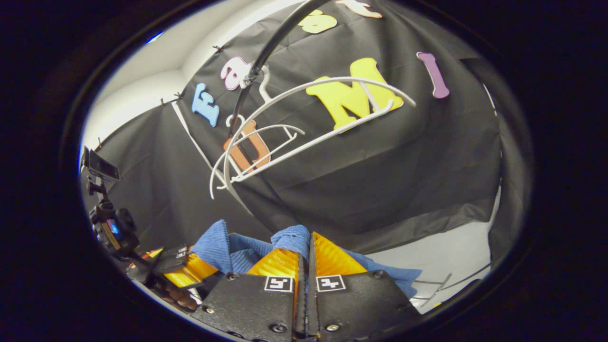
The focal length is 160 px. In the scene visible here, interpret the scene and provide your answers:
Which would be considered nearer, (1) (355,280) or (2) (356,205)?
(1) (355,280)

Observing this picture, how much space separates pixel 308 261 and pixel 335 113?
63.2 cm

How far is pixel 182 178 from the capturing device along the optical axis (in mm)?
658

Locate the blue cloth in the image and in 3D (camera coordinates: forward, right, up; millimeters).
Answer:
(289, 240), at (117, -12, -62)

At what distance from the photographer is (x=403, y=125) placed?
0.533 meters

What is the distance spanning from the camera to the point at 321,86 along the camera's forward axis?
543mm

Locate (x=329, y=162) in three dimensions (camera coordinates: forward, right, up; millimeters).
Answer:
(728, 119, 68)

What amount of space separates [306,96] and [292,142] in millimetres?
258

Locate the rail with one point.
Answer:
[278, 38]

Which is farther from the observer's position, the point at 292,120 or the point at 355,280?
the point at 292,120

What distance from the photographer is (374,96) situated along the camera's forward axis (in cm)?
50.0

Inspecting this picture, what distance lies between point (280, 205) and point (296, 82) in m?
0.777

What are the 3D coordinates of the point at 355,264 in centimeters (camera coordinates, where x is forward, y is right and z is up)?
(8.2, 3.4, -6.8)

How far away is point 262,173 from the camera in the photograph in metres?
0.828

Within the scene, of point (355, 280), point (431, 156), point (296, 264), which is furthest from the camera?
point (431, 156)

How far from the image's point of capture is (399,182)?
684mm

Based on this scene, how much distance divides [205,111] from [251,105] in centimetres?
31.3

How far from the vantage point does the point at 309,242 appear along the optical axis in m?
0.121

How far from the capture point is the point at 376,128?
1.940 feet
